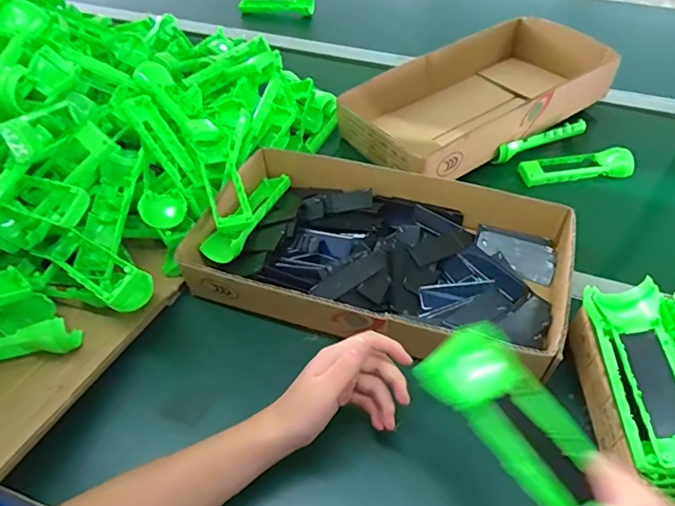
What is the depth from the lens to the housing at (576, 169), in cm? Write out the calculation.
Edges: (517, 171), (635, 160)
Actual size parallel to the image plane ≈ 17.8 cm
Apparent size = √((635 − 517)² + (171 − 160)²) = 119 px
Focal length ≈ 500 px
Distance from the camera = focal length × actual size ÷ apparent size = 500 × 17.8 ÷ 119 = 74.8 cm
